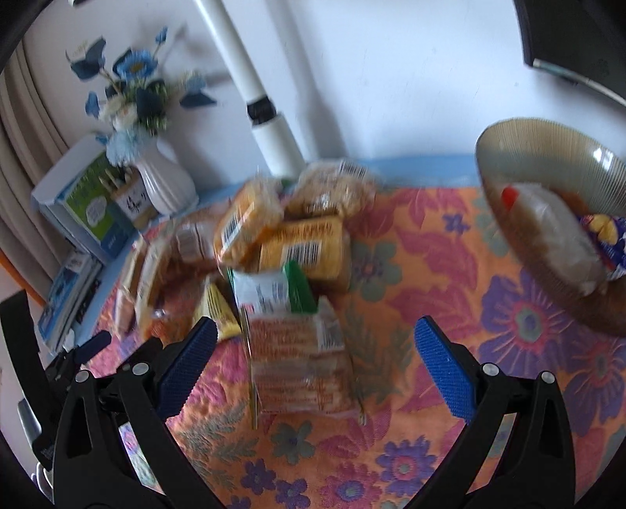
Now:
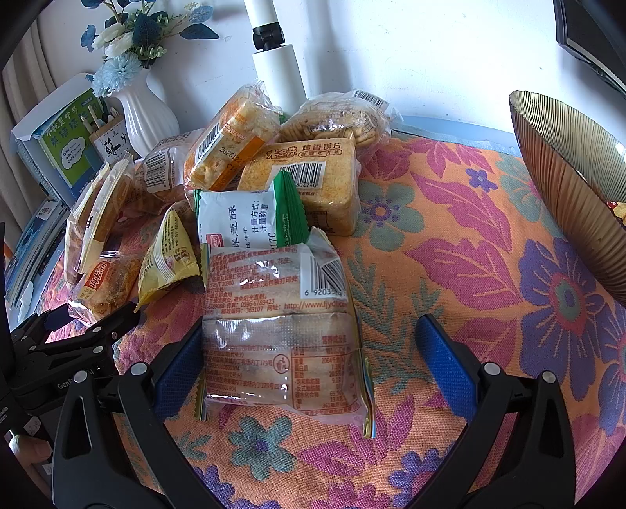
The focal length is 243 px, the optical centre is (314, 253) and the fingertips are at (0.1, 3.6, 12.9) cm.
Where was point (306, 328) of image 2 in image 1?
[323, 367]
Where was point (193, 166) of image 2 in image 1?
[221, 249]
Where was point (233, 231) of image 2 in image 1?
[261, 301]
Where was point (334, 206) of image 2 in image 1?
[330, 278]
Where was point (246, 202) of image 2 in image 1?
[267, 281]
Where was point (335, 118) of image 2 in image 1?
[326, 196]
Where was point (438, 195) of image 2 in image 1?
[416, 247]
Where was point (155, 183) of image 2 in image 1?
[188, 254]
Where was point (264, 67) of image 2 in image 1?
[262, 140]
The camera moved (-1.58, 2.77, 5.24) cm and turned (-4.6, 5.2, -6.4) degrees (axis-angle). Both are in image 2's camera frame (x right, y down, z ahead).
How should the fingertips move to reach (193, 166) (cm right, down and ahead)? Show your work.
Match in image 1: (221, 249)
Lens distortion: too large to triangulate
Depth ≈ 13.9 cm
Right of the camera ≈ -8.0 cm
Down from the camera ≈ -5.7 cm
Offset = (right, down, depth) - fingertips = (-8.0, -5.7, 13.9) - (0.1, 3.6, 12.9) = (-8.1, -9.3, 1.0) cm
Between the fingers? no
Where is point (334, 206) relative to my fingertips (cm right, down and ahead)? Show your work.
Match in image 1: (330, 278)
Lens distortion: small
With the camera's turn undone = (330, 278) rotated by (4.6, -5.2, 6.4) degrees = (306, 259)
Parallax in y = 259 - 206 = 53 px
Pixels from centre = 259 - 253 = 6 px
Depth = (focal length * move down - pixels from centre * move ahead) / parallax = (243 * 2.77 - 6 * 5.24) / 53 = (673.11 - 31.44) / 53 = 641.67 / 53 = 12.1 cm
Right of the camera = (x - centre x) * depth / focal length = (334 - 314) * 12.1 / 243 = 1.0 cm
Down from the camera = (y - centre y) * depth / focal length = (206 - 253) * 12.1 / 243 = -2.3 cm
Offset = (right, down, depth) - fingertips = (1.0, -2.3, 12.1) - (0.1, 3.6, 12.9) = (0.9, -5.9, -0.8) cm
Between the fingers? no
